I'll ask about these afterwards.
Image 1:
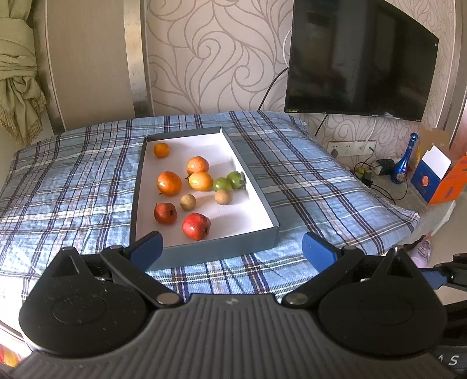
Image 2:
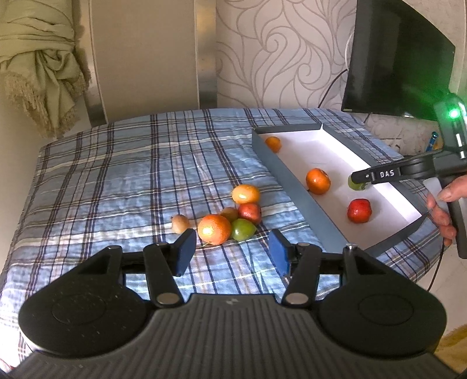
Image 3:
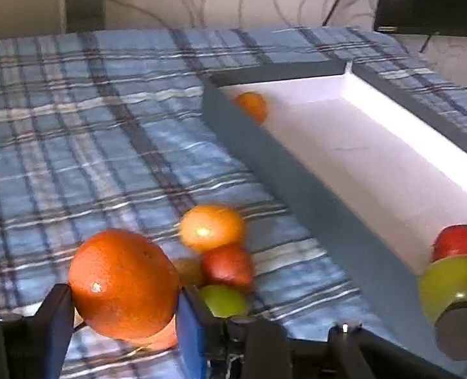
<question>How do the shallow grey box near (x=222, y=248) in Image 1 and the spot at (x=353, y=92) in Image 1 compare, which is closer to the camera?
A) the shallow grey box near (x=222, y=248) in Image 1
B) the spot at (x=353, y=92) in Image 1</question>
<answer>A) the shallow grey box near (x=222, y=248) in Image 1</answer>
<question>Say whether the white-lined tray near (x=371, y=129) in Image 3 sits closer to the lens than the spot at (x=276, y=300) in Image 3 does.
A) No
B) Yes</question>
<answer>A) No</answer>
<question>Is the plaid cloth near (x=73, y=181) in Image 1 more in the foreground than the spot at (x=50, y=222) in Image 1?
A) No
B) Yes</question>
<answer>A) No</answer>
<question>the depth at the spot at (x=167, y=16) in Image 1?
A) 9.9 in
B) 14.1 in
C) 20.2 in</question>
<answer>C) 20.2 in</answer>
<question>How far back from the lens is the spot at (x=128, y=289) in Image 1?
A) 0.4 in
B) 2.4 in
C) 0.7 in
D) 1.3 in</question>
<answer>B) 2.4 in</answer>
